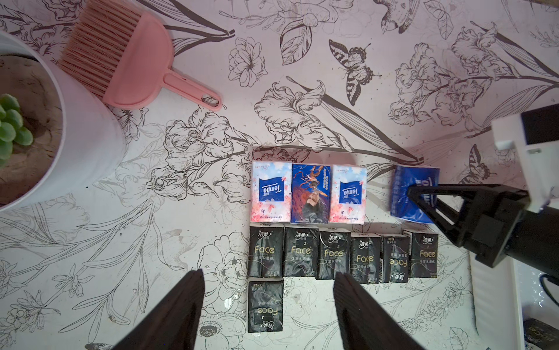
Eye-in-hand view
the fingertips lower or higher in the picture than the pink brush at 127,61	lower
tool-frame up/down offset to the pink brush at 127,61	9.3 centimetres up
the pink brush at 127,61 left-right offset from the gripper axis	18.2 centimetres to the left
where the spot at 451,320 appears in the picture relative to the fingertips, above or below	below
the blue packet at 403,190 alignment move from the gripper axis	18.4 centimetres to the right, 5.7 centimetres down
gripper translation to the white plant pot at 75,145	15.6 centimetres to the left, 3.4 centimetres up, 8.6 centimetres forward
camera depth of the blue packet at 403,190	27.4 centimetres
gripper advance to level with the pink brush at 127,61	21.8 centimetres
